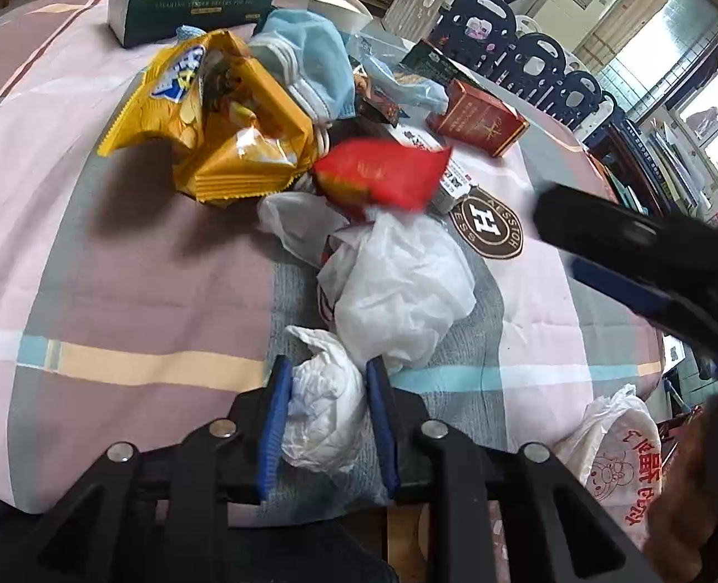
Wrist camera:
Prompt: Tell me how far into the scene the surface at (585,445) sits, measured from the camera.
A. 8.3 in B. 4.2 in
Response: A

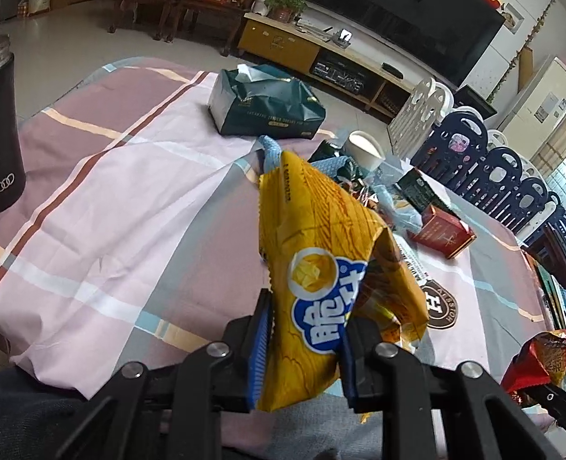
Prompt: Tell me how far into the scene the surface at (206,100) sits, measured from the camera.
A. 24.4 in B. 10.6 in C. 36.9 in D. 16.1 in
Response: D

